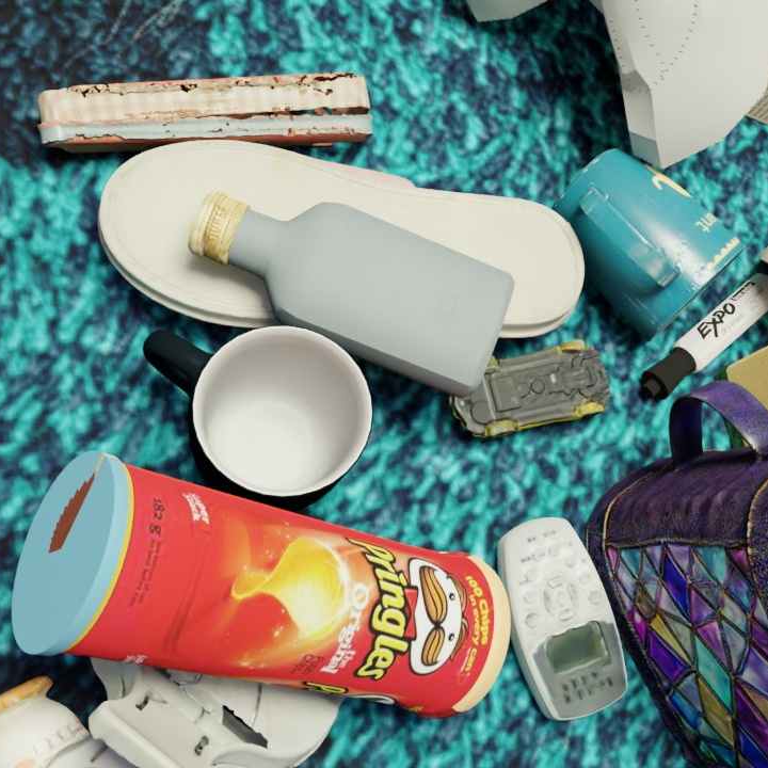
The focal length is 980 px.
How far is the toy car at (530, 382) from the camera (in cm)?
59.7
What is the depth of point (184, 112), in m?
0.54
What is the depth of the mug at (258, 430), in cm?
50.7
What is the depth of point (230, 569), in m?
0.41
